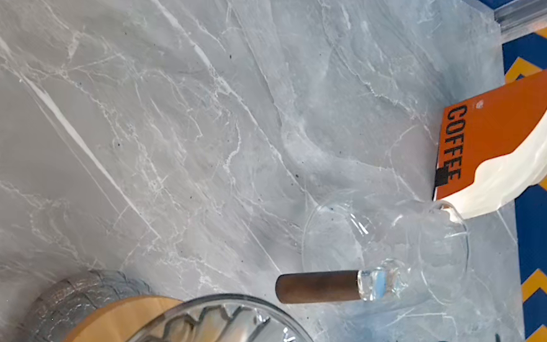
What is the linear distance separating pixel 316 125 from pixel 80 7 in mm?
236

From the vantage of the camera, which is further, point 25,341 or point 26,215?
point 26,215

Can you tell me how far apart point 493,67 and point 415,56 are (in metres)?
0.216

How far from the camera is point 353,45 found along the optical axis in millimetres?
491

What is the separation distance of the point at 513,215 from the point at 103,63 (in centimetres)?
65.0

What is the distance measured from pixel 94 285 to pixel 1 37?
157 millimetres

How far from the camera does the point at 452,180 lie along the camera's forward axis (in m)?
0.542

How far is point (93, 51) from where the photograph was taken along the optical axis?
288 mm

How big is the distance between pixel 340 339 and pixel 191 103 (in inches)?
10.04

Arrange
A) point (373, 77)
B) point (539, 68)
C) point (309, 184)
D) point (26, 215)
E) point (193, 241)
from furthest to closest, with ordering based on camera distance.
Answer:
point (539, 68) > point (373, 77) > point (309, 184) > point (193, 241) > point (26, 215)

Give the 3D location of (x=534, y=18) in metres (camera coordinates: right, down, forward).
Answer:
(0.408, -0.222, 0.769)

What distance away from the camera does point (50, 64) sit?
26.7cm

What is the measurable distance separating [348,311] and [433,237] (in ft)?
0.585

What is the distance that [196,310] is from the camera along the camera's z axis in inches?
5.25

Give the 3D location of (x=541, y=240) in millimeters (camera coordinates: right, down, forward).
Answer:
(422, 110, 740)

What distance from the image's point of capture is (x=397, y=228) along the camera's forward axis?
49.8cm

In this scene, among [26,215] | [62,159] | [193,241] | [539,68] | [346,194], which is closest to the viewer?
[26,215]

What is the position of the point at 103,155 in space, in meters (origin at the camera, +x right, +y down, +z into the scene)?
(-0.120, -0.010, 0.281)

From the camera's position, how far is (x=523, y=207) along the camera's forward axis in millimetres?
762

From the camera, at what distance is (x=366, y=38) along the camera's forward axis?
508mm

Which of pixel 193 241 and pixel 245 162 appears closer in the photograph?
pixel 193 241

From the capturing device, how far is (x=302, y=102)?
42.3cm

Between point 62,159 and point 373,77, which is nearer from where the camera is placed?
point 62,159
